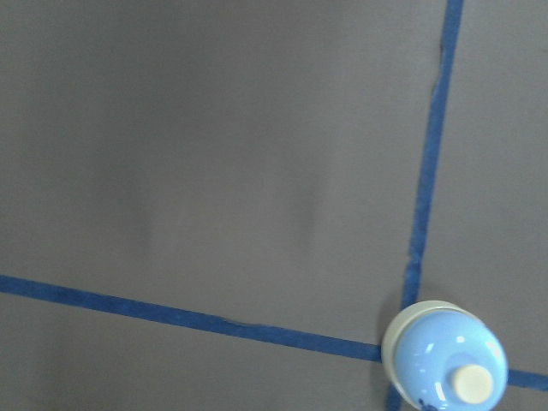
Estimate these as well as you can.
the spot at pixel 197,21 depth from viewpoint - 235 mm
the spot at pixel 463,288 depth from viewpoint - 243 mm
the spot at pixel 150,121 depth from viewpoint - 235 mm
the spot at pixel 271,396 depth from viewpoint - 239 mm
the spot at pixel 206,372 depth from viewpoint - 238 mm
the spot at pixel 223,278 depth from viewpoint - 237 mm
